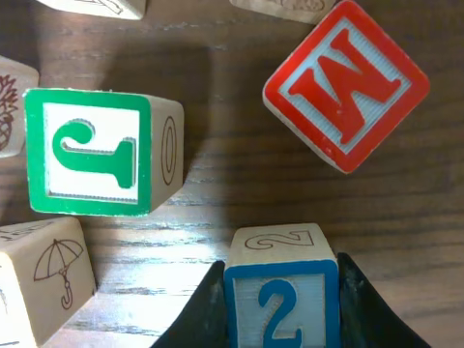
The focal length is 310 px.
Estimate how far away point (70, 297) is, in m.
0.10
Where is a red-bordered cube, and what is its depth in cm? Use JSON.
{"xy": [347, 86], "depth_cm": 7.4}
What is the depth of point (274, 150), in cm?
10.7
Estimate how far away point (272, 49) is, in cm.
10.2
